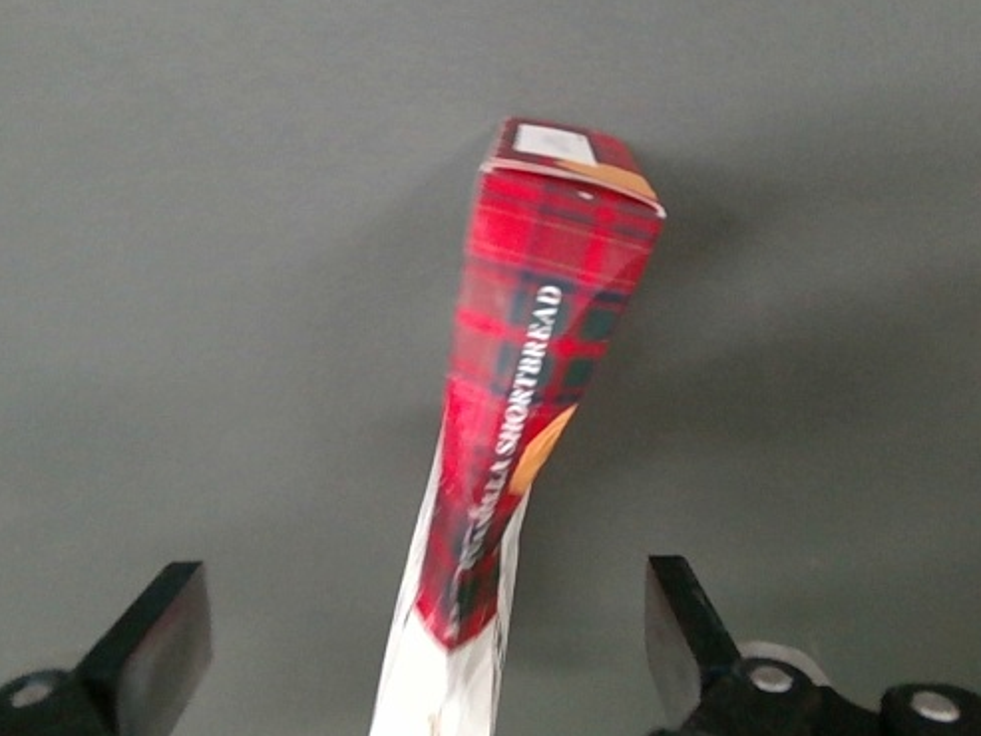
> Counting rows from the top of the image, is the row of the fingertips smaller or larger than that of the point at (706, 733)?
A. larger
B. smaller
B. smaller
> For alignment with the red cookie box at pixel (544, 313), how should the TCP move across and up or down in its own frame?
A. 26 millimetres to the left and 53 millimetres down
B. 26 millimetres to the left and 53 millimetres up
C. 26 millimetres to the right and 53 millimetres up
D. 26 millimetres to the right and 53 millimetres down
C. 26 millimetres to the right and 53 millimetres up
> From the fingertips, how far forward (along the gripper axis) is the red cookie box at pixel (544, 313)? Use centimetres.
0.8 centimetres.
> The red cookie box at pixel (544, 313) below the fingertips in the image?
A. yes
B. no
B. no
